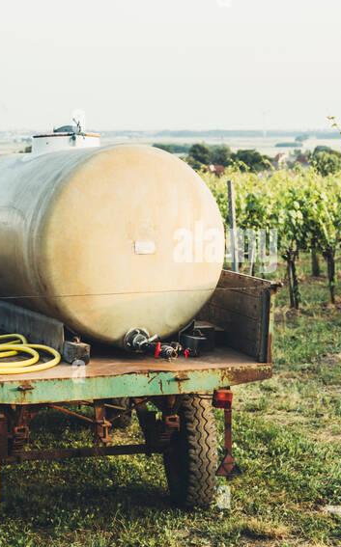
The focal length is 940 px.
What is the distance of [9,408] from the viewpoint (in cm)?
632

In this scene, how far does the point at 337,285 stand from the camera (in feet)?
65.7

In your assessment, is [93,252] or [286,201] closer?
[93,252]

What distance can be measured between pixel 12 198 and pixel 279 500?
10.1 feet

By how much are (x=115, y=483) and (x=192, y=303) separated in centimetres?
169

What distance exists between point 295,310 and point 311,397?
6.41 meters

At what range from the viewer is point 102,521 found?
6.68m

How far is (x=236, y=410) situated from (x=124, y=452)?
3404 mm

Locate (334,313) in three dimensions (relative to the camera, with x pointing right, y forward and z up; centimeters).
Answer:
(282, 1601, -68)

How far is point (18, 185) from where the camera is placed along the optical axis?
7286mm

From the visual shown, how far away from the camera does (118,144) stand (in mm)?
6851

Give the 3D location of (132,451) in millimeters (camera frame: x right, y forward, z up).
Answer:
(-266, 6686, -1271)

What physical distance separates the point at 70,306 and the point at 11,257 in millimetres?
824

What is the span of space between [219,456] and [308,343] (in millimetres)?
6556

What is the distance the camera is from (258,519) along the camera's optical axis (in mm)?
6628

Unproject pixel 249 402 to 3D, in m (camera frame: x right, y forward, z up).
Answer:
(0.86, 10.14, -1.40)

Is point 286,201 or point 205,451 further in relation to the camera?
point 286,201

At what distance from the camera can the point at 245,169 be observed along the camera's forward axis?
27141mm

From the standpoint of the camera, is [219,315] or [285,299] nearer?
[219,315]

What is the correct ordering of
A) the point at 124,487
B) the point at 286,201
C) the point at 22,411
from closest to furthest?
1. the point at 22,411
2. the point at 124,487
3. the point at 286,201

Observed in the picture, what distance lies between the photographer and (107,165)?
658 centimetres

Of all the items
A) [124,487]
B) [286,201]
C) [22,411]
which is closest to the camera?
[22,411]

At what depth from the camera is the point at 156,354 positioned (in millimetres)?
6749
